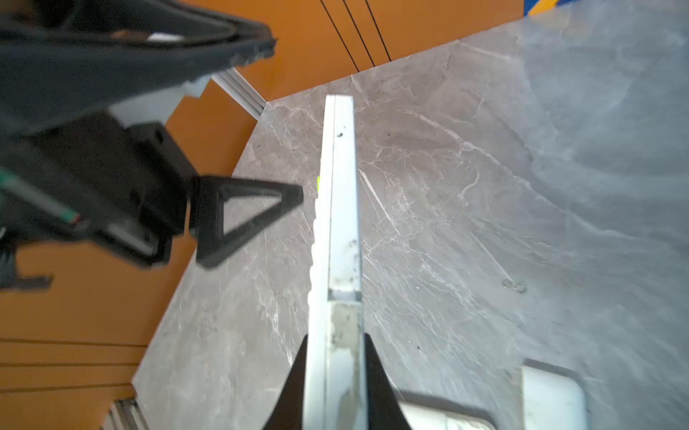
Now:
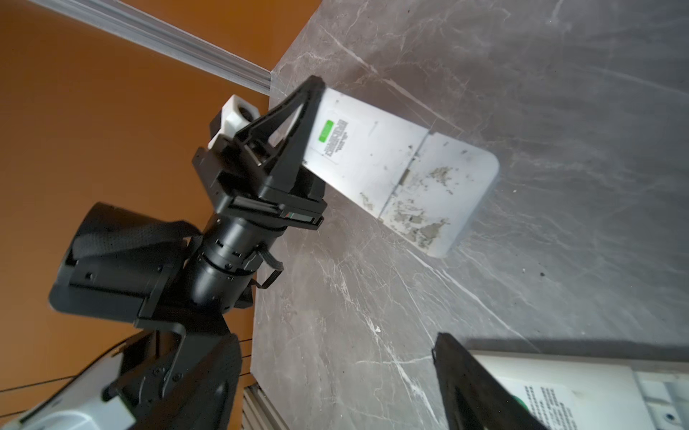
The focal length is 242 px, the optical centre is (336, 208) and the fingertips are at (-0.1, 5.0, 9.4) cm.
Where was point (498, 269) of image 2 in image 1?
[395, 337]
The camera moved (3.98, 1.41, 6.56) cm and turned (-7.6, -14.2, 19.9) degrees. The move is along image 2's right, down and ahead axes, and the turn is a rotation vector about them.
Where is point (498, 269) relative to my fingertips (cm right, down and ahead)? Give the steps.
Match in image 1: (395, 337)
Lens distortion: small
Without the rotation = (395, 337) rotated by (7.6, 14.2, -19.9) degrees = (497, 272)
Shift in y = 272 - 269 = 3 px, too small to triangulate
Depth ~ 17.8 cm
Right of the camera ~ 12.0 cm
Down from the camera ~ 4.2 cm
From the fingertips = (right, down, depth) - fingertips = (12.0, 4.2, 17.8) - (-0.1, 5.0, 9.4) = (12.1, -0.8, 8.4) cm
Between the fingers? no
